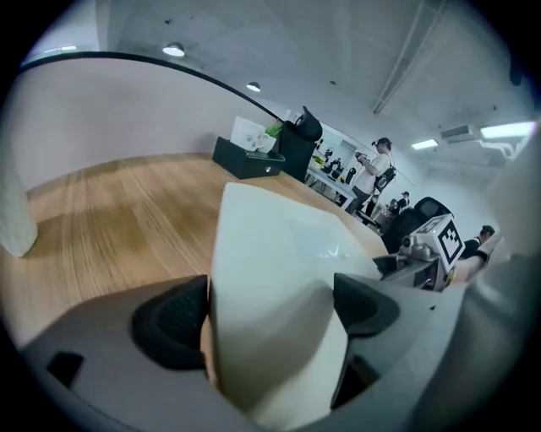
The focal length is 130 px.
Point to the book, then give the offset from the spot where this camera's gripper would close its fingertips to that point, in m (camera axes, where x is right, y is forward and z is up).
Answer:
[271,245], offset (-0.007, -0.005, 0.027)

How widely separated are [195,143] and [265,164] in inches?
9.70

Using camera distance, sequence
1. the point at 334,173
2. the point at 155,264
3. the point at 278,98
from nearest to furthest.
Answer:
1. the point at 155,264
2. the point at 334,173
3. the point at 278,98

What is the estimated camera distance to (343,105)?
10.482 feet

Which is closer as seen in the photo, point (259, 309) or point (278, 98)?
point (259, 309)

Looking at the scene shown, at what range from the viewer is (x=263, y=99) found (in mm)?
4263

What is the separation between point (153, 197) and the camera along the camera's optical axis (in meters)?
0.167

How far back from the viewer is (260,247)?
3.96 inches

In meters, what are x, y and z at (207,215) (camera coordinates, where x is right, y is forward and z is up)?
(-0.103, 0.194, -0.002)

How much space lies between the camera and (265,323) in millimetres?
66

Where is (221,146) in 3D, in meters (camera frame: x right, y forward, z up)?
(-0.152, 0.346, 0.207)

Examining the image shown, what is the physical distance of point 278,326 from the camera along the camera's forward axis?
67mm

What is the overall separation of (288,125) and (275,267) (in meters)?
0.784

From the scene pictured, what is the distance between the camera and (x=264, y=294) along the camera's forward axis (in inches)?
3.11

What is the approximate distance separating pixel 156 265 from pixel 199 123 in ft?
1.357

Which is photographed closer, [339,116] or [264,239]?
[264,239]

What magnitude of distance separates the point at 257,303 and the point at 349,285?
2.42 inches

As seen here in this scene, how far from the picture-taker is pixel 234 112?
0.388 m
